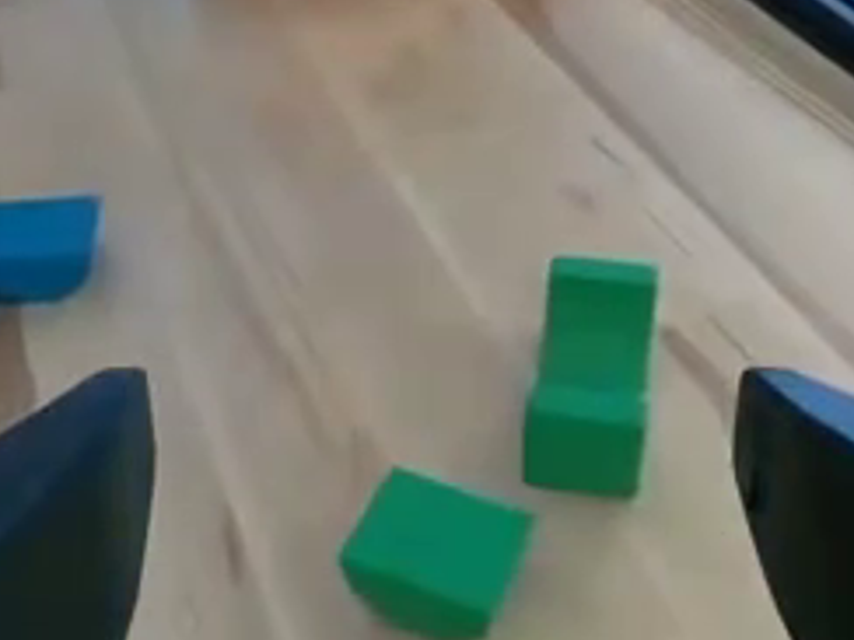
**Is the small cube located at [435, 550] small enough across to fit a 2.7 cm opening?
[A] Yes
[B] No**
[B] No

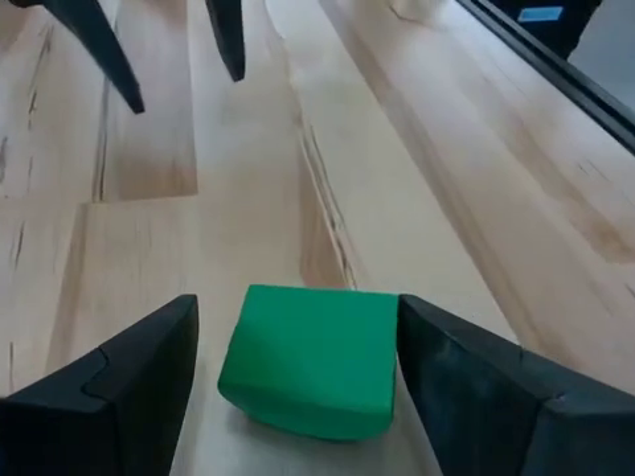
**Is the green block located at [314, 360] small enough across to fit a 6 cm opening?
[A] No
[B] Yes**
[B] Yes

